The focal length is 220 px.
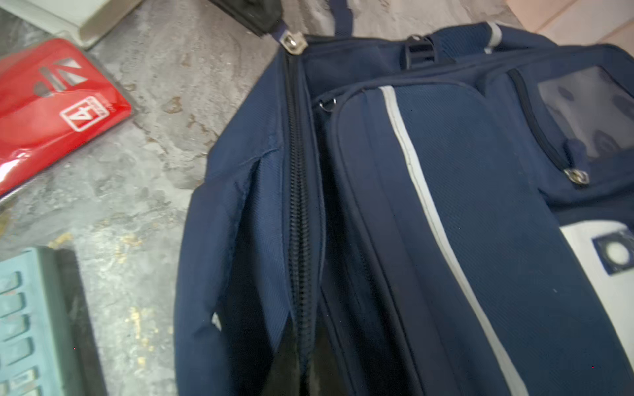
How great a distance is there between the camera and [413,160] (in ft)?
0.433

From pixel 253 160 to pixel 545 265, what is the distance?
0.569 feet

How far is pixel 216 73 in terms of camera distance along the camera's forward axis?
0.194 m

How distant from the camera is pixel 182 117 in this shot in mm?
175

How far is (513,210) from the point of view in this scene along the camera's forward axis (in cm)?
13.6

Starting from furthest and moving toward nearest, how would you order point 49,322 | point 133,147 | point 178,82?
point 178,82 → point 133,147 → point 49,322

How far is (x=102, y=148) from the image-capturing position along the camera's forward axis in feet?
0.512

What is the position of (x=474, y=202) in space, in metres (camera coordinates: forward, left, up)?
(0.132, -0.103, -0.005)

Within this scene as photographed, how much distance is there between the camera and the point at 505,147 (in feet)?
0.498

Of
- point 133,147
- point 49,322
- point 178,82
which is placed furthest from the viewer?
point 178,82

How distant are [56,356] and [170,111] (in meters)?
0.153

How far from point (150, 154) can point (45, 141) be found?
0.058 m

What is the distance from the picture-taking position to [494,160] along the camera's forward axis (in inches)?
5.75

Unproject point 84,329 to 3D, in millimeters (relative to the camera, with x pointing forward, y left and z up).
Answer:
(126, 124, -73)

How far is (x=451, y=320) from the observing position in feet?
0.355

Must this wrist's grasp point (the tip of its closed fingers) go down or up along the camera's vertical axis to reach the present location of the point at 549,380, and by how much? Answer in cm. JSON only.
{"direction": "down", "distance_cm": 3.4}

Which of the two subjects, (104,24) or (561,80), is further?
(561,80)

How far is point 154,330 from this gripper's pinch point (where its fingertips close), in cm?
9.9

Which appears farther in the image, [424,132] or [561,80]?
[561,80]

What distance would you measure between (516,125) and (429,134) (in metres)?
0.100

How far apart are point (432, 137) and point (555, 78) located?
17.2 cm

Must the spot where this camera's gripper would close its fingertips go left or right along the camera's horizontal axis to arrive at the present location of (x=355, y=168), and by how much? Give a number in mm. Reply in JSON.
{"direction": "right", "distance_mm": 29}

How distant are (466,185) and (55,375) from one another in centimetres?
23.8

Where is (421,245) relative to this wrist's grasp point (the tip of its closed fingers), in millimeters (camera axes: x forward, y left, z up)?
(23, -64, 25)

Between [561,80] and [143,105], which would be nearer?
[143,105]

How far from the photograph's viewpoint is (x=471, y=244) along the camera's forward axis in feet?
0.406

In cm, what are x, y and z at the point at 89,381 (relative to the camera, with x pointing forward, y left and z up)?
(12.0, 11.6, -9.6)
